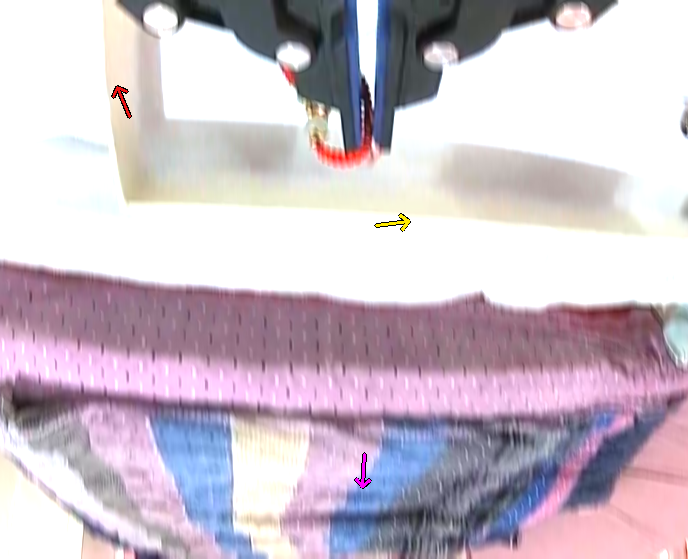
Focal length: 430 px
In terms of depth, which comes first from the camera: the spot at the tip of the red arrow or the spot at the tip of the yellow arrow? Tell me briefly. The spot at the tip of the red arrow, I think.
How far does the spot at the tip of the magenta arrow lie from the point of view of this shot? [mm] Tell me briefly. The depth is 1053 mm.
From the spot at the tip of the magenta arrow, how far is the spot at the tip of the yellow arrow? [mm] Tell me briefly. About 1057 mm.
